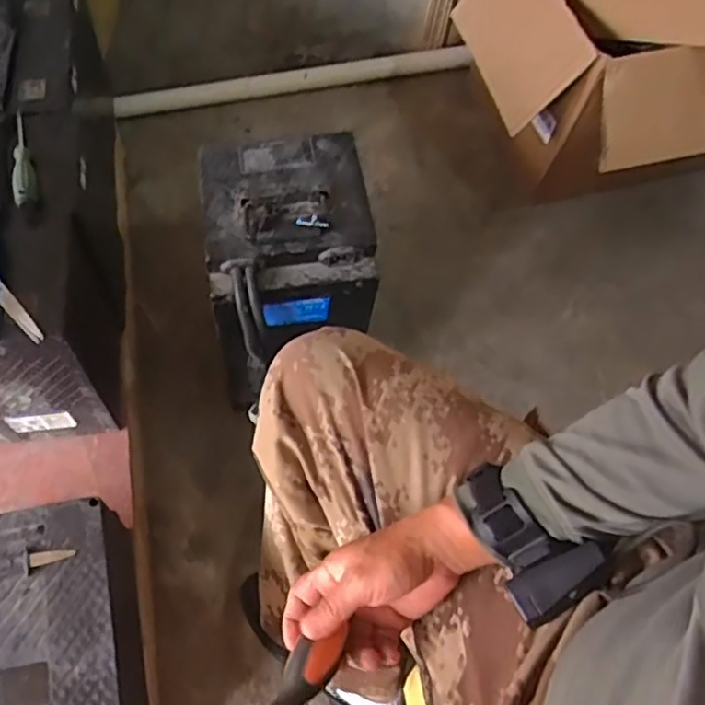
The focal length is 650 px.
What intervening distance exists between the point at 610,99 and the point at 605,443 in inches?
27.21

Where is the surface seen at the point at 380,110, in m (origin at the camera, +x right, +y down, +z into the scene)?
(0.041, -0.450, 1.274)

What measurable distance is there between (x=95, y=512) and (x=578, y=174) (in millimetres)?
939

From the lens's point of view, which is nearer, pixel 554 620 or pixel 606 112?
pixel 554 620

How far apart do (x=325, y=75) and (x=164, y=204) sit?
0.387m

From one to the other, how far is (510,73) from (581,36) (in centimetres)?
9.8

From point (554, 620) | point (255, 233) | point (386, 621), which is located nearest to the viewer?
point (554, 620)

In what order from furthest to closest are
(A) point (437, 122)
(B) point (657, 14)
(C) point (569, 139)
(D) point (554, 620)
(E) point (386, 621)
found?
1. (A) point (437, 122)
2. (C) point (569, 139)
3. (B) point (657, 14)
4. (E) point (386, 621)
5. (D) point (554, 620)

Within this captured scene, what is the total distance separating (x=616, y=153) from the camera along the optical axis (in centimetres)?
101.2

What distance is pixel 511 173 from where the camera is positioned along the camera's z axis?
123.9 centimetres

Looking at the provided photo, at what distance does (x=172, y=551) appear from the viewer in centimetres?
86.1

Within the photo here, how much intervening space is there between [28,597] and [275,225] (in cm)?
45.9

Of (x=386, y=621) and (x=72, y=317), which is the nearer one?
(x=386, y=621)

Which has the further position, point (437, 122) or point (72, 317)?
point (437, 122)

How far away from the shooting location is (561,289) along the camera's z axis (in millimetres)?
1107

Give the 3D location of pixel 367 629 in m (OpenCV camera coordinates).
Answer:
(0.009, 0.225, 0.526)

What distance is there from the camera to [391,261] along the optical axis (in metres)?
1.130

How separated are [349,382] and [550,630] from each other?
234 mm

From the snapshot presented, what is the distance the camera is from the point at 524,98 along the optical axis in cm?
105.3

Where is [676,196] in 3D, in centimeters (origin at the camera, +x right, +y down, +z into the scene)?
(52.1, -25.3, 119.7)

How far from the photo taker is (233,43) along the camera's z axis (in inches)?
46.68

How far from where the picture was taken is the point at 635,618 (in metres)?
0.376

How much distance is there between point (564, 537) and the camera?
0.475m
